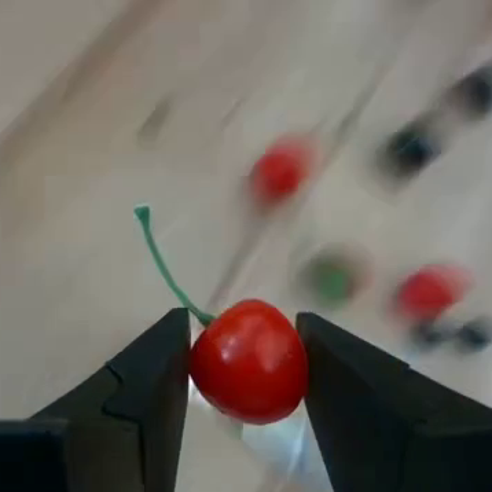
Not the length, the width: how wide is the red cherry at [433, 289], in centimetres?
Probably around 2.2 centimetres.
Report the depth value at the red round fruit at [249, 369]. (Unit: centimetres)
Close to 8.5 centimetres.
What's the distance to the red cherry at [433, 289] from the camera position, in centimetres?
21.0 centimetres from the camera.
